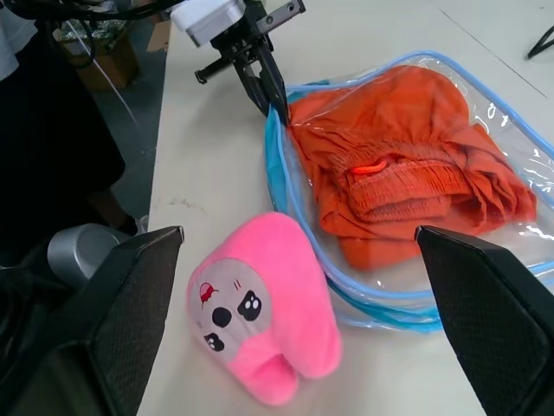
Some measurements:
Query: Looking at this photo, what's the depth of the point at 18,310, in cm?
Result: Close to 31.7 cm.
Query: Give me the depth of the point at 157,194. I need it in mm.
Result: The point at 157,194 sits about 304 mm away.
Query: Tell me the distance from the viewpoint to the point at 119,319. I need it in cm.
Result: Roughly 6.2 cm.
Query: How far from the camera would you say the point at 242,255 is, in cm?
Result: I'd say 16.5 cm.
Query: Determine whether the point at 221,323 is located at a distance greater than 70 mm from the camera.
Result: yes
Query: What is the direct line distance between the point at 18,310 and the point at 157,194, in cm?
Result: It comes to 17.3 cm.
